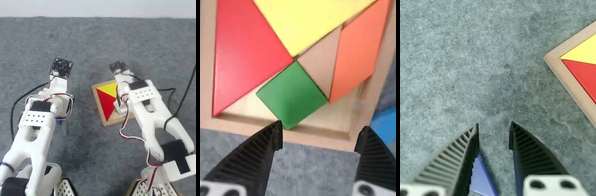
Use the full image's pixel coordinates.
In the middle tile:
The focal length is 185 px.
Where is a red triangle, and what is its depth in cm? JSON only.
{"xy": [244, 61], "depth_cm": 12.7}
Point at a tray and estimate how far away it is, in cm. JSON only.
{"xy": [223, 123], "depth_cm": 14.0}
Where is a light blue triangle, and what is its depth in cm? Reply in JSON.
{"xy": [390, 120], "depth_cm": 13.9}
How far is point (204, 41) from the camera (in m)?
0.12
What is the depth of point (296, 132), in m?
0.14
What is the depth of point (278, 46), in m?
0.12
